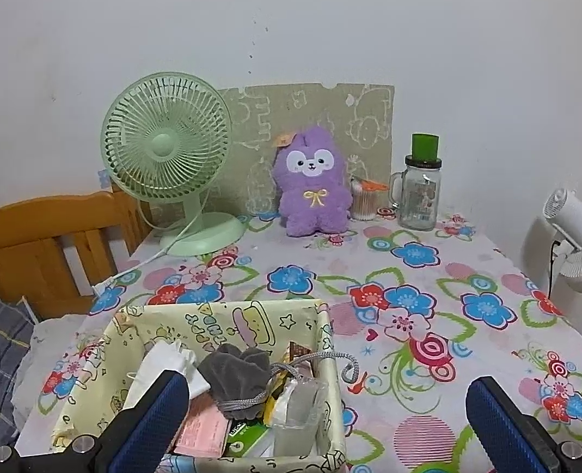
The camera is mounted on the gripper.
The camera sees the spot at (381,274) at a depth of 48.9 cm.
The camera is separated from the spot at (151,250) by 62.4 cm.
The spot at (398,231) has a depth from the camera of 62.7 cm.
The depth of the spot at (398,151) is 70.7 cm.
